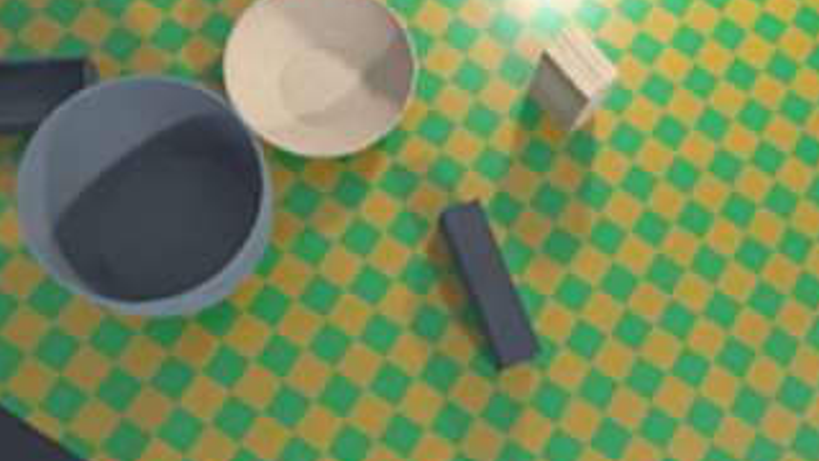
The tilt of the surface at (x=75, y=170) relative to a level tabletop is 81°.
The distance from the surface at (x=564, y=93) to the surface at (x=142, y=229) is 32.2 centimeters.
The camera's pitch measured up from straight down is 15°.
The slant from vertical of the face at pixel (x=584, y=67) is 89°.
